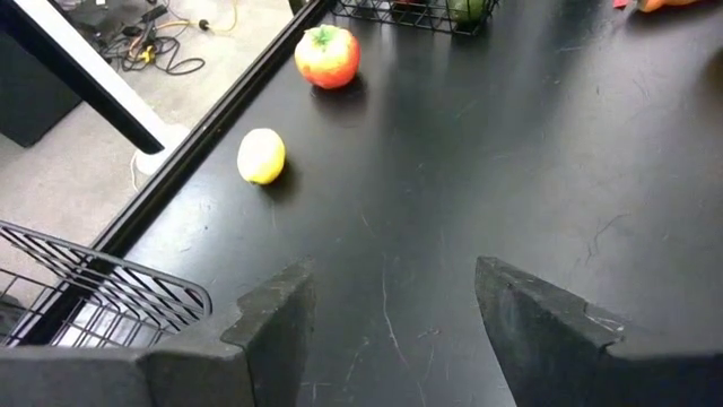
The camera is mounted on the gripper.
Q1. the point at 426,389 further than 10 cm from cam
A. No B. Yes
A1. B.

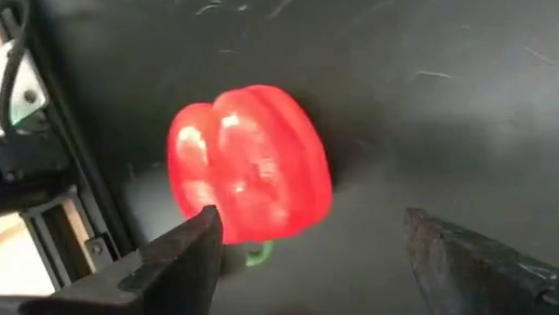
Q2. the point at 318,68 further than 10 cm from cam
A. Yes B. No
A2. A.

